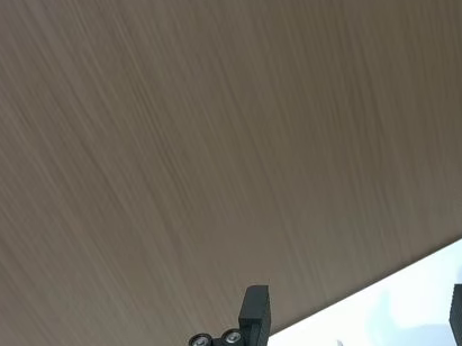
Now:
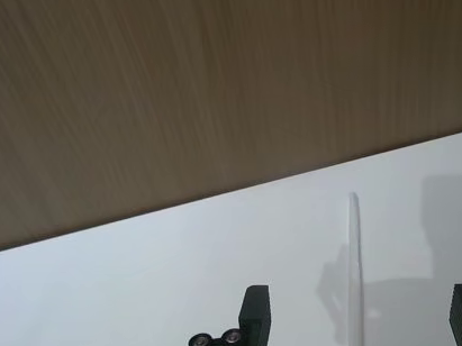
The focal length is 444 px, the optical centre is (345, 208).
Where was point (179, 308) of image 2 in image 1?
out of view
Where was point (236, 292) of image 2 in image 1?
out of view
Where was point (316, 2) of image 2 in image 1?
[266, 175]
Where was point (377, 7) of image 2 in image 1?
[322, 165]
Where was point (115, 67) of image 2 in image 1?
[91, 273]
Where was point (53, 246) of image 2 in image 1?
out of view
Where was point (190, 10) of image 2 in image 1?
[153, 209]
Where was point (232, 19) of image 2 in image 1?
[192, 207]
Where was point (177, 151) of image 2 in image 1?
[160, 334]
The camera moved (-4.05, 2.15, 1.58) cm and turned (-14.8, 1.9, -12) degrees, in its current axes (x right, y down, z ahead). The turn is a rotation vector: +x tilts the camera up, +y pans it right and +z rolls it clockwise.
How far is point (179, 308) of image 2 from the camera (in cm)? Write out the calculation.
Same point in image 1: out of view, so can't triangulate
Depth by eye ≈ 31.7 cm
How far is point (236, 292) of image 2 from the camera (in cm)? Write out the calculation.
Same point in image 1: out of view, so can't triangulate
Depth by eye ≈ 32.5 cm
